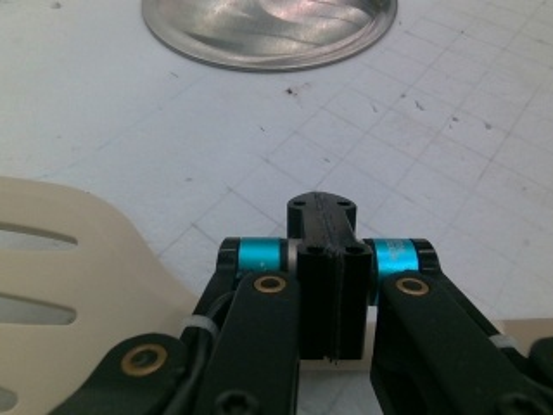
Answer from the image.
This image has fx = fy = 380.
pixel (196, 61) z-depth: 7.4 inches
pixel (158, 49) z-depth: 7.6 inches
pixel (484, 237) z-depth: 5.2 inches
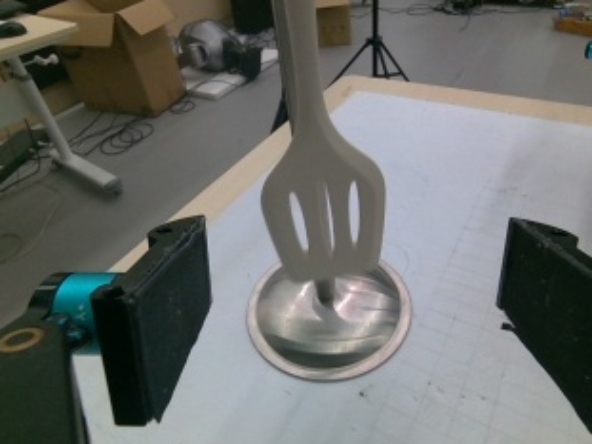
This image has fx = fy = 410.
pixel (99, 132) z-depth: 84.5 inches
pixel (484, 103) z-depth: 25.4 inches
pixel (172, 71) z-depth: 87.7 inches
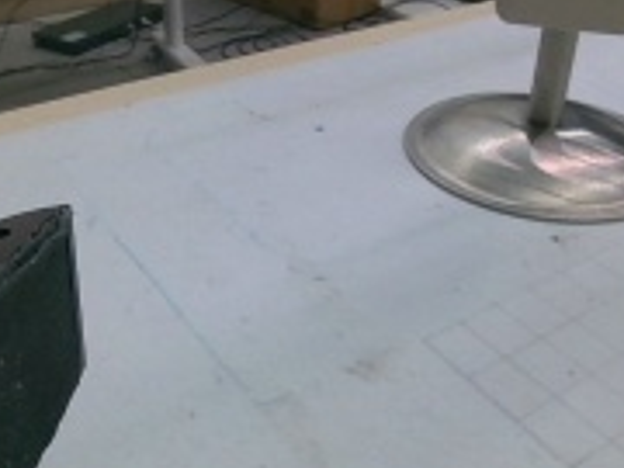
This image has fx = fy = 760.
pixel (466, 448) z-depth: 9.9 inches
pixel (286, 251) z-depth: 13.4 inches
pixel (594, 209) z-depth: 14.5 inches
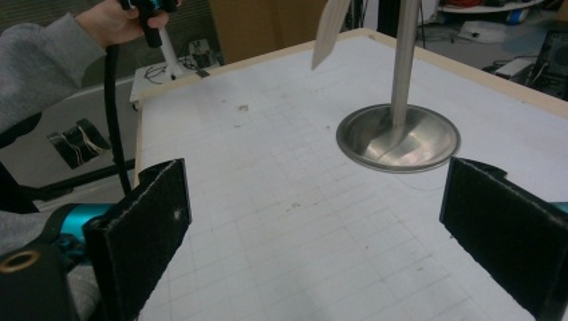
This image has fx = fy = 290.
pixel (381, 222) z-depth: 10.6 inches
pixel (469, 125) z-depth: 14.4 inches
pixel (527, 31) z-depth: 90.7 inches
